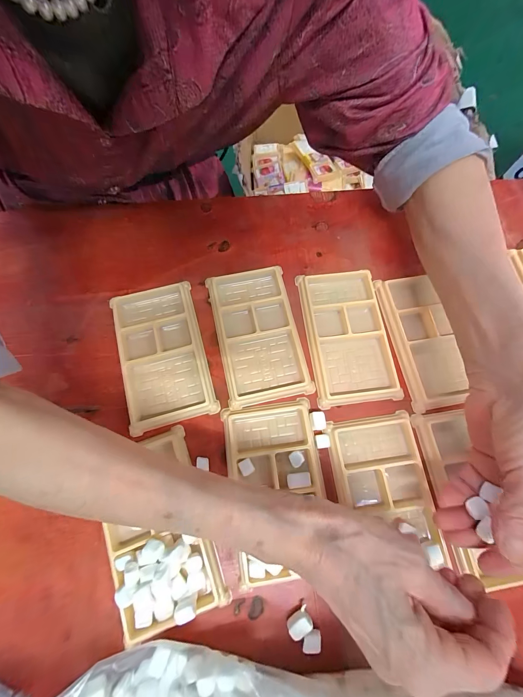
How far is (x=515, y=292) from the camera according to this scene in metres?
0.190

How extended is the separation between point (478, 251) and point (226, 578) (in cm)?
31.2

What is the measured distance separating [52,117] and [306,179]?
65.5cm

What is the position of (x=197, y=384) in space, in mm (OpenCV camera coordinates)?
(-60, 34, 274)

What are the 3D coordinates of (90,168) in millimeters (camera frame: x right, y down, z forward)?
(-150, -157, 256)

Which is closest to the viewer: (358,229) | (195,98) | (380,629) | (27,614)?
(380,629)

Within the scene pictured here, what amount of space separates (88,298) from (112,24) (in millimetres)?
207

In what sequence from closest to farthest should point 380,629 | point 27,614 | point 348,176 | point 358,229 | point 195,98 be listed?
point 380,629 < point 195,98 < point 27,614 < point 358,229 < point 348,176

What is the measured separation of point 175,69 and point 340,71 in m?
0.121

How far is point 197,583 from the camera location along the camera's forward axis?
0.215m

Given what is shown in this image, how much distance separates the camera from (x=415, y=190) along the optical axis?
259mm

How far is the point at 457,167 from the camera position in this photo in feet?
0.783

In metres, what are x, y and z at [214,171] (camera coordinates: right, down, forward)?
(-0.067, -0.251, 0.413)

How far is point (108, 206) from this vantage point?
338mm

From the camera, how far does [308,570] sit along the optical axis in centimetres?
14.8

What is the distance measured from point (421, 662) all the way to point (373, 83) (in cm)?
34.2

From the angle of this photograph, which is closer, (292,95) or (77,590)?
(77,590)

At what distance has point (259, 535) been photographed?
0.146 metres

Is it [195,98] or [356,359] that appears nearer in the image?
[195,98]

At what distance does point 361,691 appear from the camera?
0.184 meters

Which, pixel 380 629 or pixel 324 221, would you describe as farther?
pixel 324 221

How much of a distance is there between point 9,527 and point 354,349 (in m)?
0.324

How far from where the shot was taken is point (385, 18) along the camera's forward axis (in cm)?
18.7
